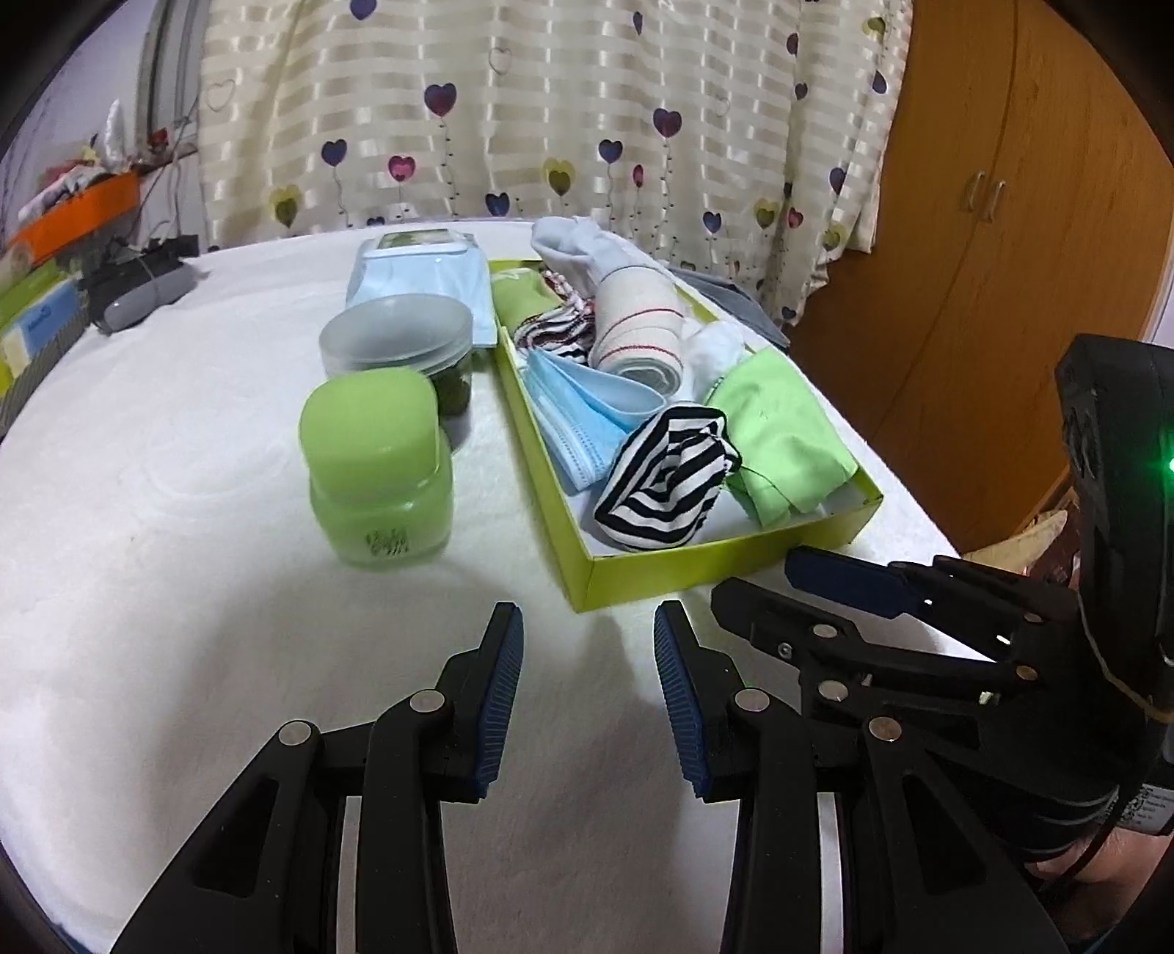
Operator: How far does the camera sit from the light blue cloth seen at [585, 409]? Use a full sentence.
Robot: The light blue cloth seen at [585, 409] sits 19.4 cm from the camera.
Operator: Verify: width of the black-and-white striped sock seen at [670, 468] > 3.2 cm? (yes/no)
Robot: Yes
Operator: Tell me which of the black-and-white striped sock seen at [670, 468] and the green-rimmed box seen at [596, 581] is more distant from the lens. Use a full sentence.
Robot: Between the black-and-white striped sock seen at [670, 468] and the green-rimmed box seen at [596, 581], the one lying at greater depth is the black-and-white striped sock.
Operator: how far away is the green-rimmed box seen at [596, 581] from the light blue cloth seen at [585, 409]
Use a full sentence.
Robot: distance from the light blue cloth seen at [585, 409] to the green-rimmed box seen at [596, 581] is roughly 8.1 cm
